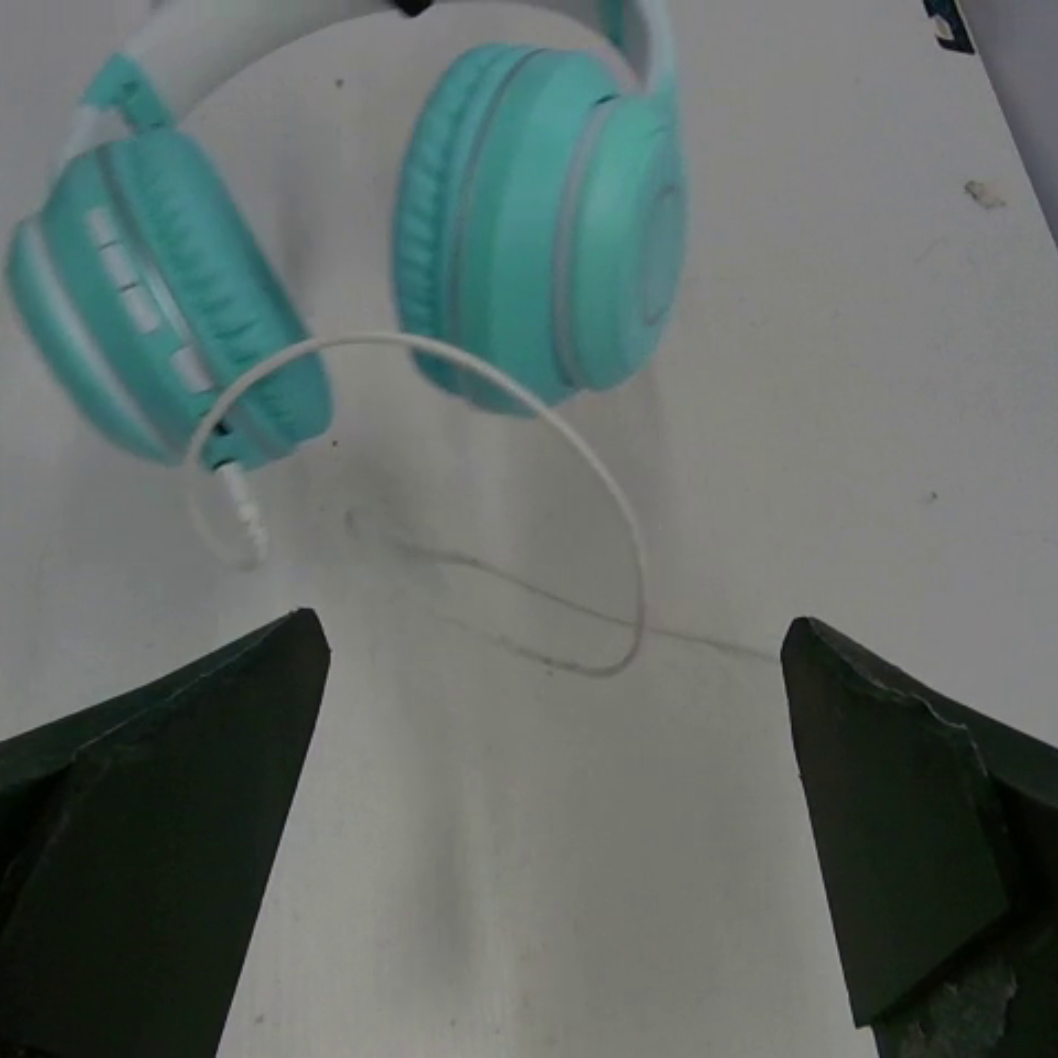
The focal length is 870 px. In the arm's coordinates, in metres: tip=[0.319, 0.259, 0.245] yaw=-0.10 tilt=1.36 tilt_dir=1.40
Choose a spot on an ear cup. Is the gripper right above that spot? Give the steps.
Ear cup: at (239, 309)
Going straight down, the gripper lands at: (403, 825)
Offset right in the image ≈ -0.066 m
Offset up in the image ≈ 0.080 m
Image right, in the arm's axes = (cos(yaw), sin(yaw)) = (cos(-0.10), sin(-0.10)) = (0.995, -0.100)
Image up, in the arm's axes = (-sin(yaw), cos(yaw)) = (0.100, 0.995)
Move = offset right × image right + offset up × image up = -0.066 × (0.995, -0.100) + 0.080 × (0.100, 0.995) = (-0.058, 0.086) m
New position = tip + move = (0.319, 0.259) + (-0.058, 0.086) = (0.261, 0.345) m
Length of the move = √((-0.058)² + 0.086²) = 0.104 m
Lined up (within 0.02 m)? 0.104 ≥ 0.02, so no
